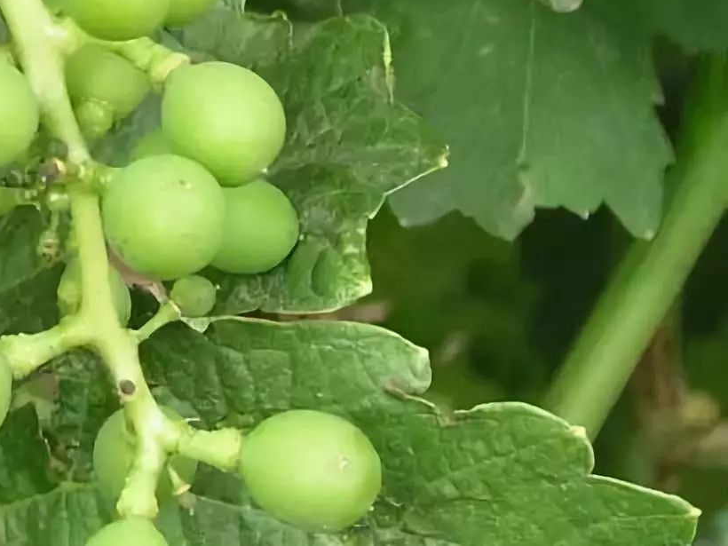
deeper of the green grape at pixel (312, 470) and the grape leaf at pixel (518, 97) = The grape leaf.
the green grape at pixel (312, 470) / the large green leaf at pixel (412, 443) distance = 2.8 cm.
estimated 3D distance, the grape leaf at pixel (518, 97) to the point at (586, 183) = 1.8 cm.
